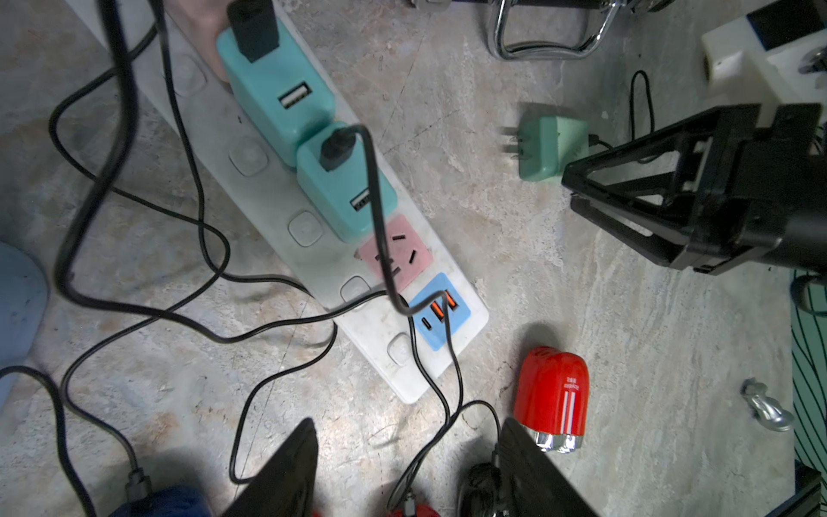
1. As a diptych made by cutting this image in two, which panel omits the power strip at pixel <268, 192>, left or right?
right
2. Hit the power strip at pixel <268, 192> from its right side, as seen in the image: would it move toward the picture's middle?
no
